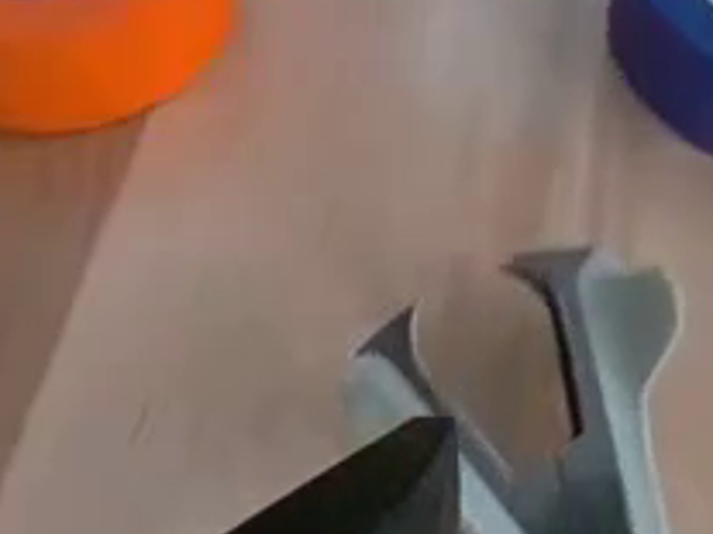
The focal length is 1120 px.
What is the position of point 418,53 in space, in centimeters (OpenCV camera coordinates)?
(1.2, -4.0, 21.4)

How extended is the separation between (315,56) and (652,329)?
90mm

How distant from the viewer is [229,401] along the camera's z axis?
183mm

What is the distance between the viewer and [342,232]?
19.6cm

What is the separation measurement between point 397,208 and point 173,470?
5.6 centimetres

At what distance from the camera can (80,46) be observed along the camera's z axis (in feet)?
0.631

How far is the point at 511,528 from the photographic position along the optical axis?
0.154m

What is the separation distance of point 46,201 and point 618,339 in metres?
0.100

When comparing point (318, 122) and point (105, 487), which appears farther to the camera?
point (318, 122)

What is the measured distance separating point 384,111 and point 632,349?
0.243 ft

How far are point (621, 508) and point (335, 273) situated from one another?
6.5 centimetres

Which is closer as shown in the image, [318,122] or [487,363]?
[487,363]

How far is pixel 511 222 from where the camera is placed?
0.196 meters

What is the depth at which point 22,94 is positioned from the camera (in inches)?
7.84

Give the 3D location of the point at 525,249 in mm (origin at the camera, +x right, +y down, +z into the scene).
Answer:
(29, -3, 193)

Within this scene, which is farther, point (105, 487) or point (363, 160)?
point (363, 160)

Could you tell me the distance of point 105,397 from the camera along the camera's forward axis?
184 millimetres

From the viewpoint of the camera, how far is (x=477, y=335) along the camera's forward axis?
185 millimetres

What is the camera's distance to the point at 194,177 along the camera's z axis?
0.667ft

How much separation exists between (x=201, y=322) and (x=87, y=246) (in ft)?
0.077

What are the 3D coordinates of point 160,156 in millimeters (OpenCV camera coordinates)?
(-32, -19, 206)
